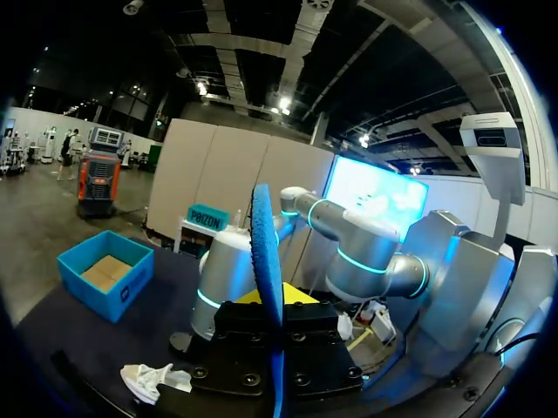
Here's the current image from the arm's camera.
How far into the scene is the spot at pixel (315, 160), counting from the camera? 208.2 centimeters
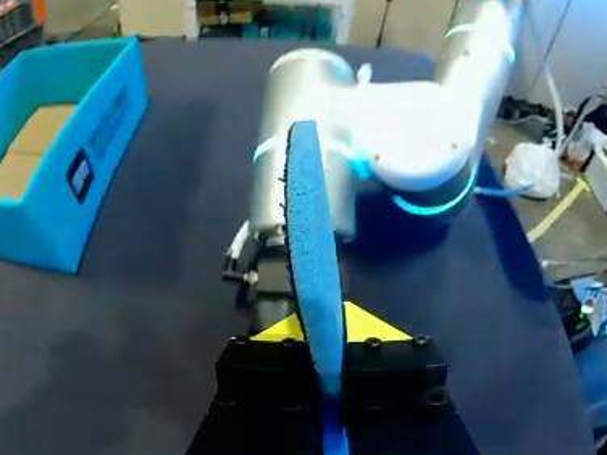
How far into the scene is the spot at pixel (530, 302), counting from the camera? 38.7 centimeters
